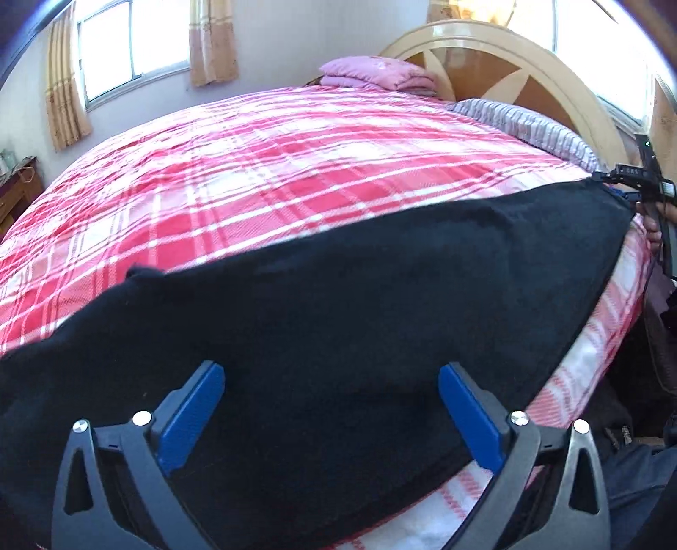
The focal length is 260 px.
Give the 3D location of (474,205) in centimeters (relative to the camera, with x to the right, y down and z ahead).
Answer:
(12.5, -7.3, 19.3)

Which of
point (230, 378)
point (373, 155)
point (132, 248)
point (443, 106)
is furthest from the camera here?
point (443, 106)

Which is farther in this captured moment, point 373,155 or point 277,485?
point 373,155

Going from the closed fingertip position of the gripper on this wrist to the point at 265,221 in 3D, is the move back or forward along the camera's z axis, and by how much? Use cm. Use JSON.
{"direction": "forward", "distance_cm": 6.2}

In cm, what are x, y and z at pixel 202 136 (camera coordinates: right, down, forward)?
(-24.8, -29.5, 39.5)

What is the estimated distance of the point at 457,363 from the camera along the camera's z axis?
100 mm

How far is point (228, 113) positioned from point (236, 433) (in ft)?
2.580

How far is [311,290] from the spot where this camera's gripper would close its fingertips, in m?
0.036

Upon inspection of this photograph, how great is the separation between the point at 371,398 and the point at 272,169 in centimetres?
25.2

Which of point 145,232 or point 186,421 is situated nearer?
point 186,421

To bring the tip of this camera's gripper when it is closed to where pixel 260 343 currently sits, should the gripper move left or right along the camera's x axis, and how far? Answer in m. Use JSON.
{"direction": "left", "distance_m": 0.033}

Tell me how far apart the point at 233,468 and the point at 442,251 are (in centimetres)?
17.1

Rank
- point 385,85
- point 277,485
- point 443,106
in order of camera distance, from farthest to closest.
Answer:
1. point 385,85
2. point 443,106
3. point 277,485

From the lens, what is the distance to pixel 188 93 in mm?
1360

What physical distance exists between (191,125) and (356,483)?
30.53 inches

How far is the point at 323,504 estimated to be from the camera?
79mm

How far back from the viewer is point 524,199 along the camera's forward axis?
0.205m

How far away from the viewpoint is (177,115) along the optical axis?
28.99 inches

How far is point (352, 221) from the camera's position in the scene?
0.620 ft

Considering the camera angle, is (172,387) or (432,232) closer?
(172,387)

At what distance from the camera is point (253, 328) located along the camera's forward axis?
121mm

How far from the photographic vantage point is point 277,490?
8.1 centimetres

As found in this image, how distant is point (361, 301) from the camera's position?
0.135 m

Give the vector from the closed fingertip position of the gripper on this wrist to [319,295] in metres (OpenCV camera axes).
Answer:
(-0.006, -0.032, 0.005)

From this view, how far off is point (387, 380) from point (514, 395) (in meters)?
0.073

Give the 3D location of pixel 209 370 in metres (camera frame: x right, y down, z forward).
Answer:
(-0.049, 0.033, 0.094)

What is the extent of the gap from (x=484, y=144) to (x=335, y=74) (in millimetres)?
1117
